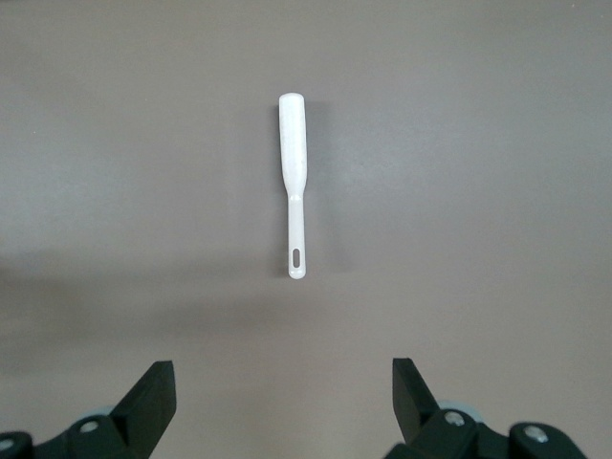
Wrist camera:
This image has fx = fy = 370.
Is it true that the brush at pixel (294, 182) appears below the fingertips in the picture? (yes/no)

No.

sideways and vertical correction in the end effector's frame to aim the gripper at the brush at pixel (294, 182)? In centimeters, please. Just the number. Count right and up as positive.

-0.7, 8.7

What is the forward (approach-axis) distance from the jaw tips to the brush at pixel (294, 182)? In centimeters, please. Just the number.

40.6

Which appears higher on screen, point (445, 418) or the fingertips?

The fingertips.

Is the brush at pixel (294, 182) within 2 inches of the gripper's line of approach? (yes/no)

No.

